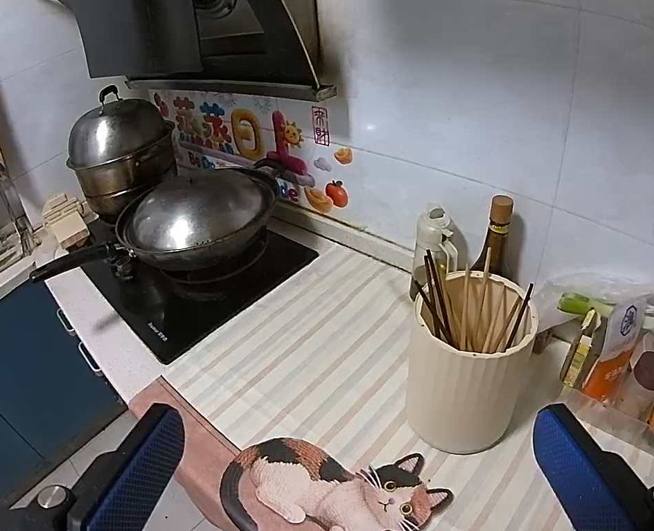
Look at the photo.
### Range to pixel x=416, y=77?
Around 617 mm

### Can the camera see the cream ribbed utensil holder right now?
Yes

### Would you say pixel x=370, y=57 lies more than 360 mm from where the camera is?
Yes

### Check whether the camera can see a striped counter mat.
Yes

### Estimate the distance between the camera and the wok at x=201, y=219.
Around 758 mm

